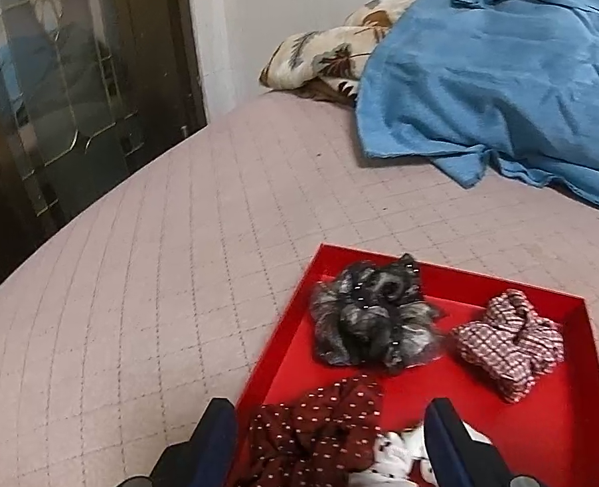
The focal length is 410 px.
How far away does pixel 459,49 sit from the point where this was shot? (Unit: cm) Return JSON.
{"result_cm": 58.3}
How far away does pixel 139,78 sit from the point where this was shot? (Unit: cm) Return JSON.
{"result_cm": 93.2}
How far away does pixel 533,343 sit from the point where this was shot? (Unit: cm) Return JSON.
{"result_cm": 24.8}
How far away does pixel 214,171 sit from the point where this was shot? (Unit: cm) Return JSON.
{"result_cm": 57.0}
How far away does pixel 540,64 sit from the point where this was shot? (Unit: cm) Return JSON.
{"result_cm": 50.8}
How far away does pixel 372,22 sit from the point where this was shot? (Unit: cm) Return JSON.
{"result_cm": 70.9}
